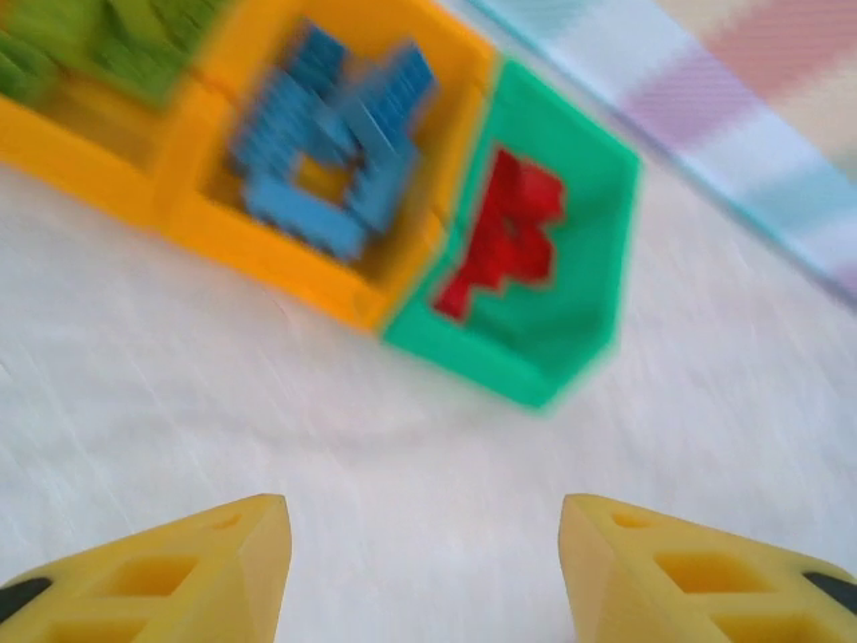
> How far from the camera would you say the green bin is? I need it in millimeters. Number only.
347
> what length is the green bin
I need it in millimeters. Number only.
183
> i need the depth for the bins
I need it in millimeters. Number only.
264
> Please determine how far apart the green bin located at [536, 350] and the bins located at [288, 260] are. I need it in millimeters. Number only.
172
